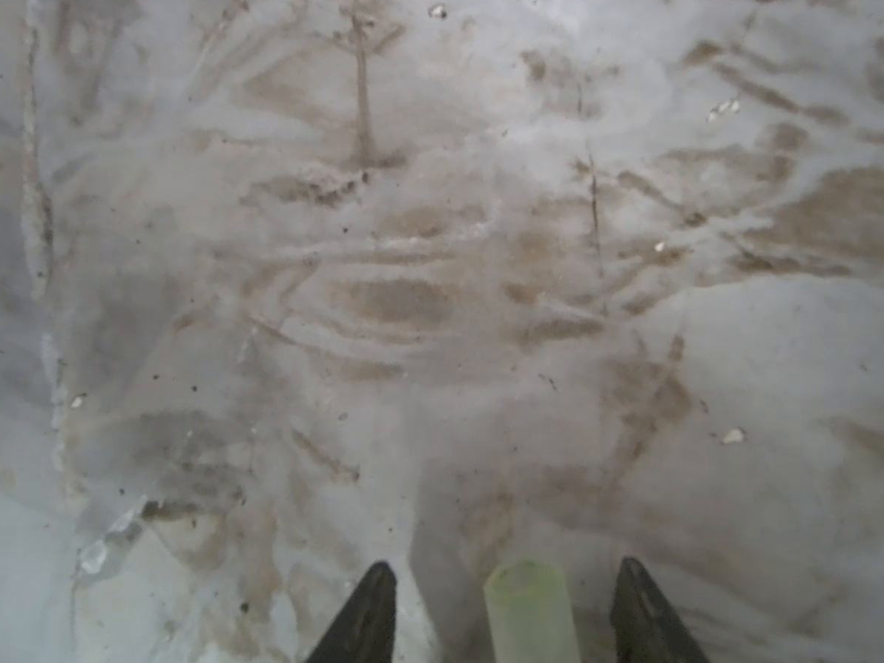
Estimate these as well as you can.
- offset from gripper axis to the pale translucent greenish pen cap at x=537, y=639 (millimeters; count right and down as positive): 6, 10
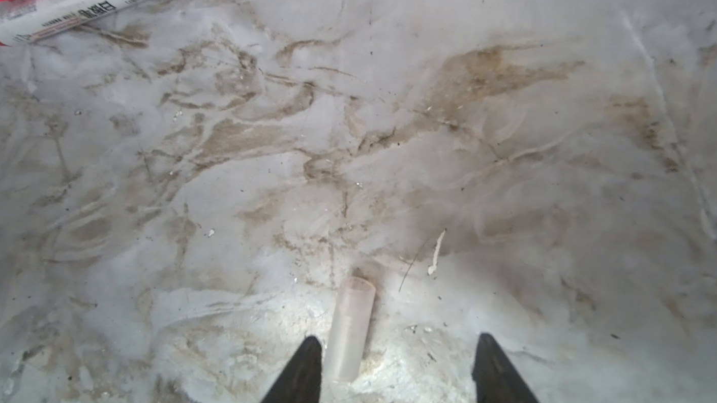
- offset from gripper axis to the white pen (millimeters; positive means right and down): -159, -76
